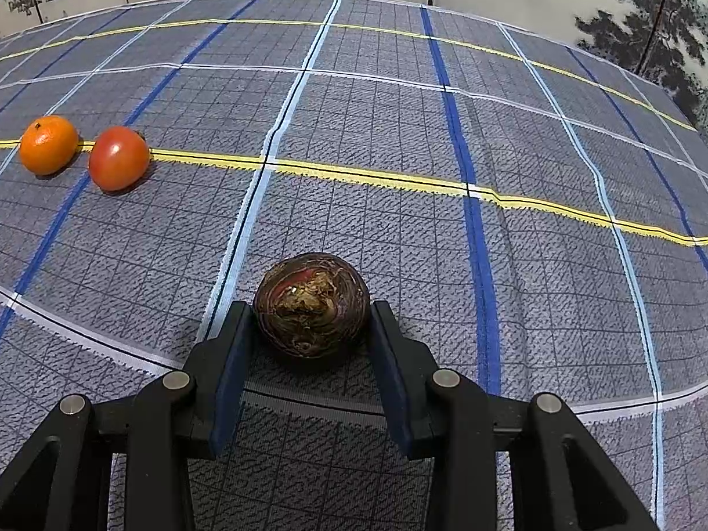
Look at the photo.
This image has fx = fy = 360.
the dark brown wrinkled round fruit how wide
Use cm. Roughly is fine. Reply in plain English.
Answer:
The width of the dark brown wrinkled round fruit is 4 cm.
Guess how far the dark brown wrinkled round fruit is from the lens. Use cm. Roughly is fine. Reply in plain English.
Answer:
The range from the camera to the dark brown wrinkled round fruit is 10 cm.
